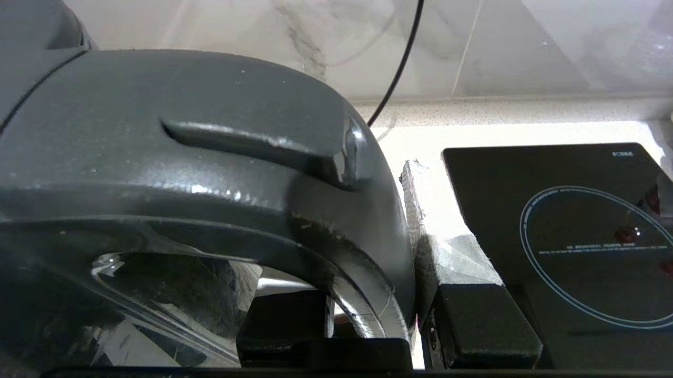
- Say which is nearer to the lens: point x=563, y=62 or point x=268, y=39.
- Point x=268, y=39
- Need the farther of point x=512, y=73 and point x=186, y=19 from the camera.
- Point x=512, y=73
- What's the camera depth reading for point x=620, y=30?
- 17.4 in
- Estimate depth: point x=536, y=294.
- 15.8 in
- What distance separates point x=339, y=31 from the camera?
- 16.0 in
